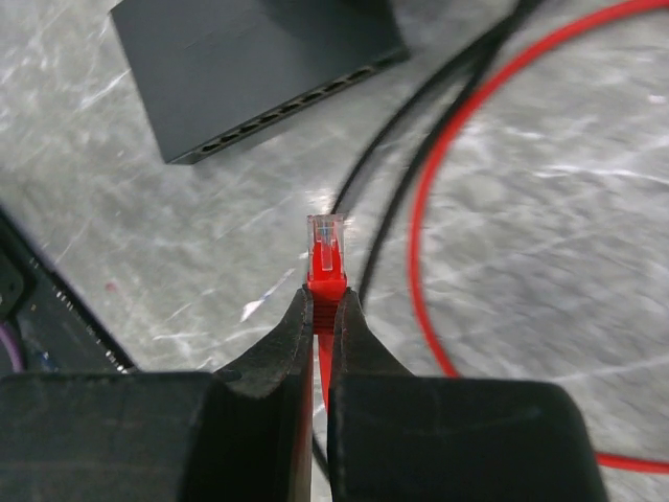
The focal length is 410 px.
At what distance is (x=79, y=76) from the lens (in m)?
0.296

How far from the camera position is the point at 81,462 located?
0.030m

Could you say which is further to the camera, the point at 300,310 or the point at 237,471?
the point at 300,310

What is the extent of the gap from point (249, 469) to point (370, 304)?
205 millimetres

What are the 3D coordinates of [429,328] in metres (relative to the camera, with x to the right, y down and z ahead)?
(0.051, 0.047, 0.242)

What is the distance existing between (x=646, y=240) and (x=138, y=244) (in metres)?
0.319

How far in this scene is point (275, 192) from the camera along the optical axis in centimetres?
26.1

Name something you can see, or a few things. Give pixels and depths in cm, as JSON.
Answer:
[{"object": "switch", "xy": [252, 63], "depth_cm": 22.5}, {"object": "red plug", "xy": [325, 252], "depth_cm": 13.5}]

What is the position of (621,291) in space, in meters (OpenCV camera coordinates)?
(0.144, 0.022, 0.209)

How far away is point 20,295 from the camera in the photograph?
0.341m

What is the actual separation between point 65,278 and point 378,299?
0.862ft

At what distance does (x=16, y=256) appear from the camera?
343mm

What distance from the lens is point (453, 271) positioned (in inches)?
9.23

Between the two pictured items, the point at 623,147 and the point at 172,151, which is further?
the point at 172,151

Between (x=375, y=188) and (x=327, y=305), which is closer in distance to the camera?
(x=327, y=305)

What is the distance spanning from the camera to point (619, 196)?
0.203 meters

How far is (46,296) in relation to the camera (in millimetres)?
341

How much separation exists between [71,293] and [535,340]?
13.64 inches
